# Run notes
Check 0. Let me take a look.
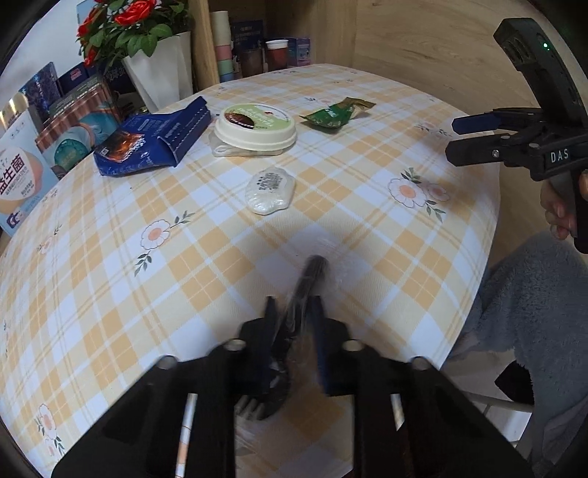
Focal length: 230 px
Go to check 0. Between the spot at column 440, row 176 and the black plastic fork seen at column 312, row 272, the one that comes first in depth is the black plastic fork seen at column 312, row 272.
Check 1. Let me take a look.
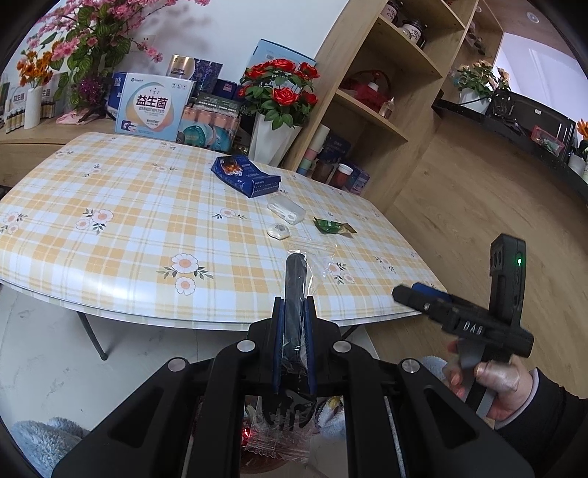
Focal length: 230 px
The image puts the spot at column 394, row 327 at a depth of 89.2 cm.
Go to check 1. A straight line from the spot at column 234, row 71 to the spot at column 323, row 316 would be 104.2 cm long.
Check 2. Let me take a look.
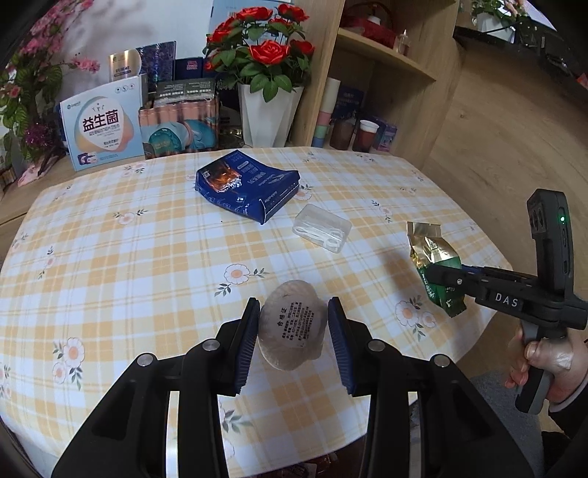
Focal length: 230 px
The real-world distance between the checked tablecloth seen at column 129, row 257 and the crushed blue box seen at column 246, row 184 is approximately 22.9 cm.
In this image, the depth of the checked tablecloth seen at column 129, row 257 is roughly 24.9 cm.
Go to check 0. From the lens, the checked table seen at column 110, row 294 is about 13.5 cm away.
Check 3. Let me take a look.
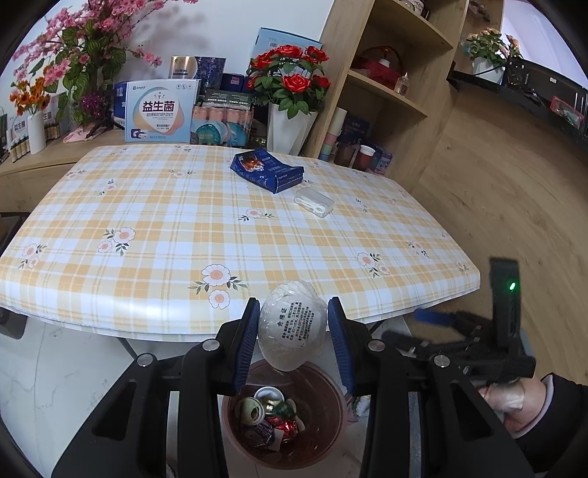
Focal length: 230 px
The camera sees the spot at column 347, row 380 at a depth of 7.2 cm.
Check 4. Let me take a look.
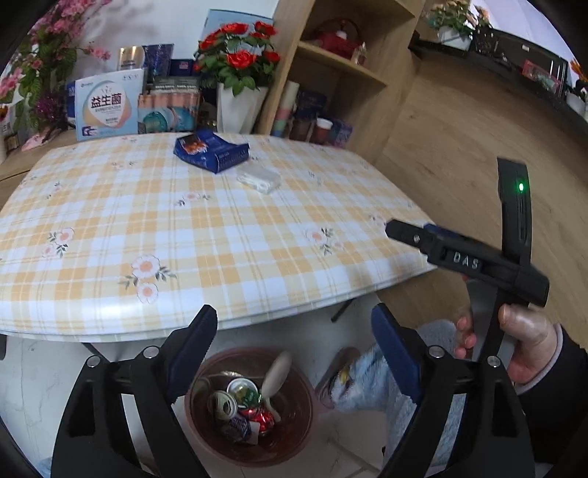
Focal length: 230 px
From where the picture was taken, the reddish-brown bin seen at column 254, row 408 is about 49.1 cm away.
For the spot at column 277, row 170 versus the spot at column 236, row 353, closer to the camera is the spot at column 236, row 353.
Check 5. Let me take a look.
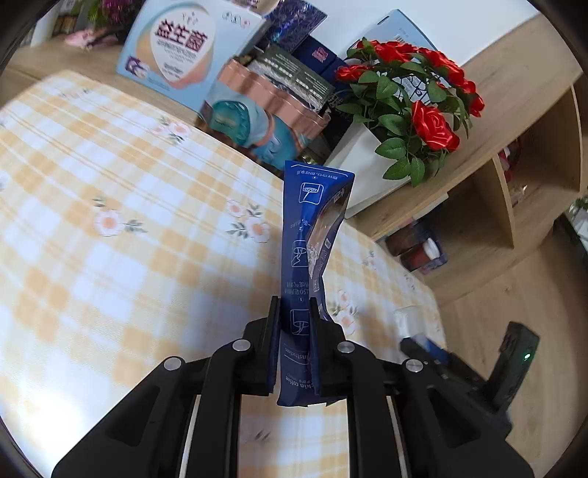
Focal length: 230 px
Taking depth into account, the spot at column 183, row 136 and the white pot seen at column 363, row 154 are 30.4 cm apart.
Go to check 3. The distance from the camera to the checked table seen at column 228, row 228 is 37.0 cm.
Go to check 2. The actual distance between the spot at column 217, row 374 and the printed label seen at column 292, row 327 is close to 5.4 cm.
